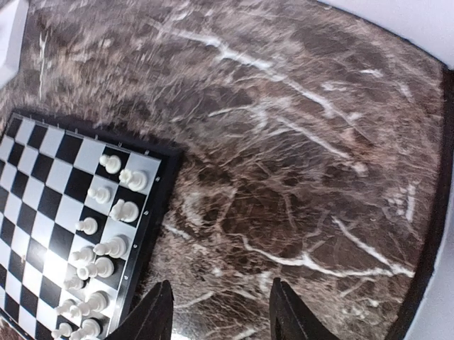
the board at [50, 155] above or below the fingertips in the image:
Above.
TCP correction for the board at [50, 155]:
0.196 m to the left, 0.003 m up.
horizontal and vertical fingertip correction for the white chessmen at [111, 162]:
0.103 m to the left, 0.003 m up.
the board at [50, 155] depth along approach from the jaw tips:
0.153 m.
